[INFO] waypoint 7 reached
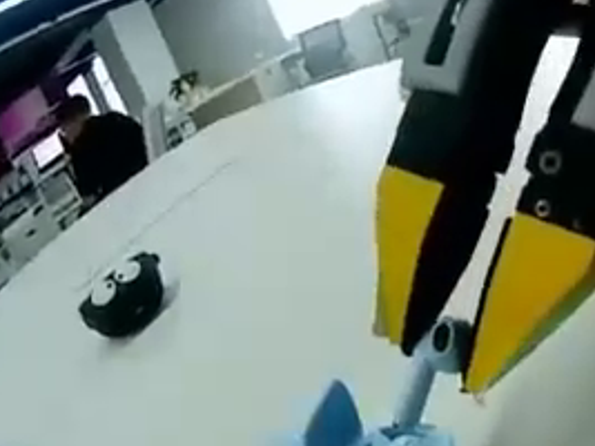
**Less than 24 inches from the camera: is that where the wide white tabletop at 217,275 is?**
yep

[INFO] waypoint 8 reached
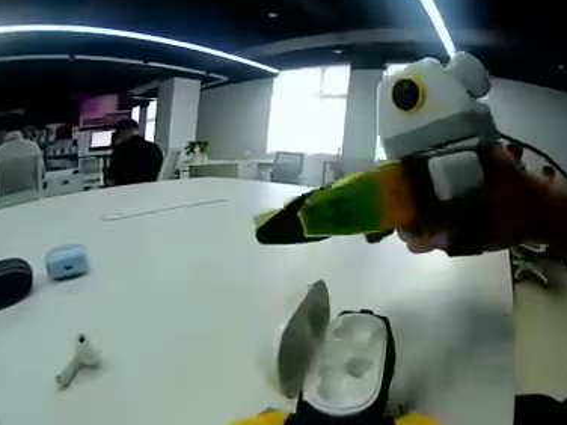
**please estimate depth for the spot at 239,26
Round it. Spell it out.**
one hundred fifty-seven inches

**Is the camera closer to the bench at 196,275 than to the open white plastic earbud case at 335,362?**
nope

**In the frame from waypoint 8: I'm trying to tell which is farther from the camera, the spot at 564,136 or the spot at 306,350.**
the spot at 564,136

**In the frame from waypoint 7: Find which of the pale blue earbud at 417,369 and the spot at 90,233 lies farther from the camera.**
the spot at 90,233

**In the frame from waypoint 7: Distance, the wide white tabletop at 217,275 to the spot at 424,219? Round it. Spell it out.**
ten inches

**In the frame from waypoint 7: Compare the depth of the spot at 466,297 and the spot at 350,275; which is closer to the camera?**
the spot at 466,297

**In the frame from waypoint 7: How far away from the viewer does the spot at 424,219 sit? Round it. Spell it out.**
four inches

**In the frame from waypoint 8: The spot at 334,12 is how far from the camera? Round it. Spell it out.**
one hundred thirty-seven inches

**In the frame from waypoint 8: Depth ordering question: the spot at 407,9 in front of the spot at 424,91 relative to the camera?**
nope

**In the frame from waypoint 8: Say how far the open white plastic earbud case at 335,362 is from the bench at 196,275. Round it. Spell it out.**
eight inches

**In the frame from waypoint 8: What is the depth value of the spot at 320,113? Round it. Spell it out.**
two hundred fourteen inches

